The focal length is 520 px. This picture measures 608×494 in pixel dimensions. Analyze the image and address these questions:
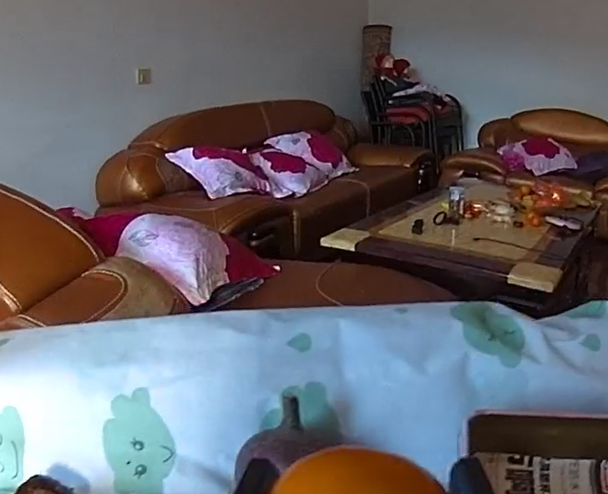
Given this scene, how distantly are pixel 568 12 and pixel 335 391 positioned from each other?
174.67 inches

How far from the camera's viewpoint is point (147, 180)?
2.384 m

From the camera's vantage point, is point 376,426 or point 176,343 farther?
point 176,343

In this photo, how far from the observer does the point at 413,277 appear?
152.3 centimetres

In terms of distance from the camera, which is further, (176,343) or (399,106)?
(399,106)

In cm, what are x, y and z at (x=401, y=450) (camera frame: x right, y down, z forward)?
(5.0, 10.5, 24.6)

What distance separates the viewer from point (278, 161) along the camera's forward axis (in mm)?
2737

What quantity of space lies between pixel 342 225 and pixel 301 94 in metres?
1.598

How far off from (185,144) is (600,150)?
9.430 feet

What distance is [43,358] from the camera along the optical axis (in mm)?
281

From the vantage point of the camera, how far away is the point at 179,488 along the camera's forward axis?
0.243m

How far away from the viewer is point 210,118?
9.370ft

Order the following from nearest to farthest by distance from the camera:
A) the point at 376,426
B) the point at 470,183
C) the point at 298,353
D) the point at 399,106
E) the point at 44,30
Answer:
the point at 376,426
the point at 298,353
the point at 44,30
the point at 470,183
the point at 399,106

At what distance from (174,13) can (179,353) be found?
2984mm

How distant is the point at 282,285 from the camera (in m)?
1.493

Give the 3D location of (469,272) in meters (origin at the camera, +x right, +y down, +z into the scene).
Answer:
(0.482, 0.068, 1.438)

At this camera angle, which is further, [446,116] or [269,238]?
[446,116]

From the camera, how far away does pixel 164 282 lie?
112.4 centimetres

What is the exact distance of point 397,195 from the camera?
10.499ft

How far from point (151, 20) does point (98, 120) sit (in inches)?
26.64

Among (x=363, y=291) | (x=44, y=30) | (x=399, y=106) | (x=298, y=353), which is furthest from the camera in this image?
(x=399, y=106)

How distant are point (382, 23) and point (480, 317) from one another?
185.06 inches

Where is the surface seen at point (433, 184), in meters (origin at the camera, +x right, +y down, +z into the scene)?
(0.937, -0.480, 3.686)
